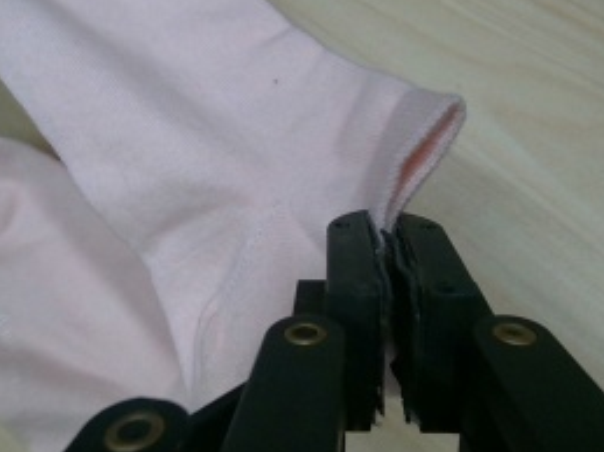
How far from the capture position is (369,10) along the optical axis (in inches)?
8.29

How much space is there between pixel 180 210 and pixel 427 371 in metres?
0.076

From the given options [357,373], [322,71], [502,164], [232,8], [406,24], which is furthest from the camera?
[406,24]

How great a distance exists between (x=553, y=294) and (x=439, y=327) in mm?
111

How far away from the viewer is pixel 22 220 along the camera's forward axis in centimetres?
19.9

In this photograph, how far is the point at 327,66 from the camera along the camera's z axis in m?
0.135

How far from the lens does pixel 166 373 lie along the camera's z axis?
17.1cm

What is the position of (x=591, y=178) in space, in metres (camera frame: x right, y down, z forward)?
(0.104, -0.017, 0.174)

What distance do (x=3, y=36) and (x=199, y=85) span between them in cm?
5.9

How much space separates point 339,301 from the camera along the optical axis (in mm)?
77

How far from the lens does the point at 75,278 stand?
18.8cm

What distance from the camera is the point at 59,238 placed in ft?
0.633

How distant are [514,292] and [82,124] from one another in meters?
0.142

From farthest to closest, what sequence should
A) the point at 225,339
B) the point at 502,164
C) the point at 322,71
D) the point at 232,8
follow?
the point at 502,164, the point at 232,8, the point at 322,71, the point at 225,339

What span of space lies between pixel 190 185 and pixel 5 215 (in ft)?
0.374

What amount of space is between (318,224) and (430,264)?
36mm

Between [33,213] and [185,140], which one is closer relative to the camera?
[185,140]

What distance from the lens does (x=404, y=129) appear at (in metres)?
0.106

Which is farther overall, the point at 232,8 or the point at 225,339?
the point at 232,8

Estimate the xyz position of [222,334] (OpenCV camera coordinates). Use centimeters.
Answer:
(-1.7, 2.3, 11.0)

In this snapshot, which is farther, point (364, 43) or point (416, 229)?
point (364, 43)

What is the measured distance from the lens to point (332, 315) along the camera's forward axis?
0.256 ft

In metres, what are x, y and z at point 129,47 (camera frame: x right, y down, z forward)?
(-0.053, -0.055, 0.160)
